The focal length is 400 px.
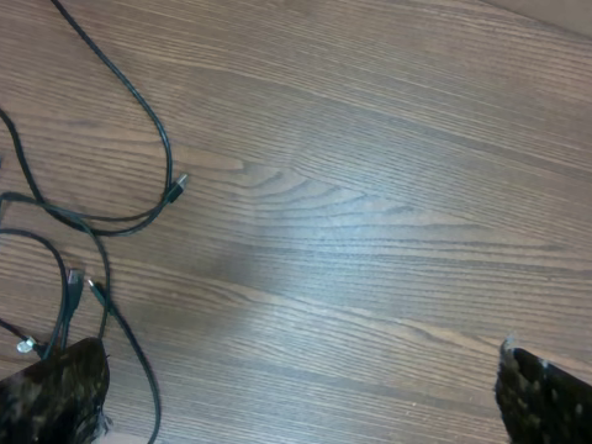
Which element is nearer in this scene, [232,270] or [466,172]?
[232,270]

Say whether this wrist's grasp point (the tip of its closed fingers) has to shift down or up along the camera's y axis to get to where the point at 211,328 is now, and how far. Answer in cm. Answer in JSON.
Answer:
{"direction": "down", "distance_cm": 7.2}

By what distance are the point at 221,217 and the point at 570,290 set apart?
15.74 inches

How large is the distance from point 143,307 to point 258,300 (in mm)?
111

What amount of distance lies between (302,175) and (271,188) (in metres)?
0.035

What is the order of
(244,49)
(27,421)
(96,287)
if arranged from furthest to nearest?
1. (244,49)
2. (96,287)
3. (27,421)

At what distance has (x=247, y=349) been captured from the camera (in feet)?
1.316

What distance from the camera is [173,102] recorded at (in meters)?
0.407

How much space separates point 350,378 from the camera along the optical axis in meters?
0.411

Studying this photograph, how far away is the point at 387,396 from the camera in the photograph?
1.361ft

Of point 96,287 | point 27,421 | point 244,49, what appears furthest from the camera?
point 244,49

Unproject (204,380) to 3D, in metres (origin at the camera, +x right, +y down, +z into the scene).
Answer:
(-0.090, 0.156, 0.395)

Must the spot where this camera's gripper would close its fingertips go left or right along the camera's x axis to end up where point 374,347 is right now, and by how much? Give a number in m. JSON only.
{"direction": "right", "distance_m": 0.080}

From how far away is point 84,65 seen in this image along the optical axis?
399mm

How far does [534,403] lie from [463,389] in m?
0.397

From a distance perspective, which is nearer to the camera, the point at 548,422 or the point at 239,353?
the point at 548,422

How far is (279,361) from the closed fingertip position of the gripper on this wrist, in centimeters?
32.7

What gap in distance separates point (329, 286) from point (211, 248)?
4.97 inches

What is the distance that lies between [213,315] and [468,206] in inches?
11.61

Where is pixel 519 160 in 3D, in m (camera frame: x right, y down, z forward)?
(0.256, -0.070, 0.447)

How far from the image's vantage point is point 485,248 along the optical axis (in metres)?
0.436

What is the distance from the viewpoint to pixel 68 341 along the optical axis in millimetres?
383

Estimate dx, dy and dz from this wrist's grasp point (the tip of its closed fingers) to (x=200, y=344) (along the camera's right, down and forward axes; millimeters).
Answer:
(-96, 87, 301)

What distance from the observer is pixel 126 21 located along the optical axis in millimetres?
406

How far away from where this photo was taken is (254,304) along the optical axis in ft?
1.327

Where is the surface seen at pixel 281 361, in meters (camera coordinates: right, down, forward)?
(-0.014, 0.141, 0.404)
